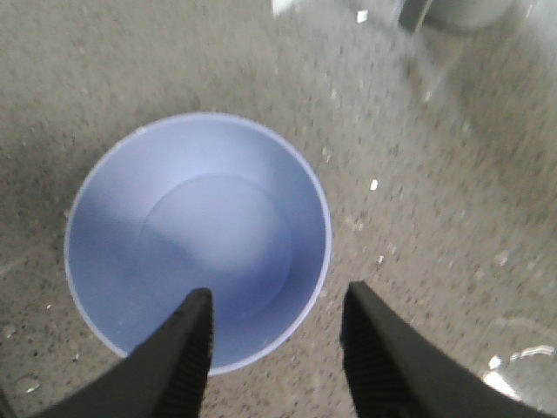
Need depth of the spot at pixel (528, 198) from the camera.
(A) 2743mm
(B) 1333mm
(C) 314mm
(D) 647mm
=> (C) 314mm
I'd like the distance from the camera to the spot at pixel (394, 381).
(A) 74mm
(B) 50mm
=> (A) 74mm
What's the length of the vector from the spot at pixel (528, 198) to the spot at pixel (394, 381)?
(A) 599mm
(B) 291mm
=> (B) 291mm
